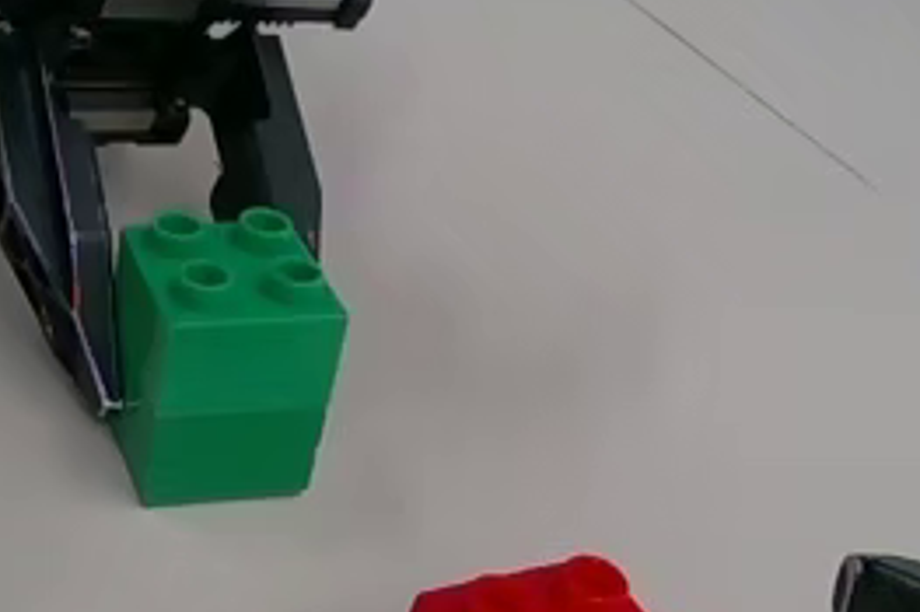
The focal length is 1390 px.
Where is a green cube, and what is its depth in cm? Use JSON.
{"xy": [229, 309], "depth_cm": 22.0}
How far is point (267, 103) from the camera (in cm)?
27.0
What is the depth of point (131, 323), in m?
0.234
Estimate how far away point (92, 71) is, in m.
0.270
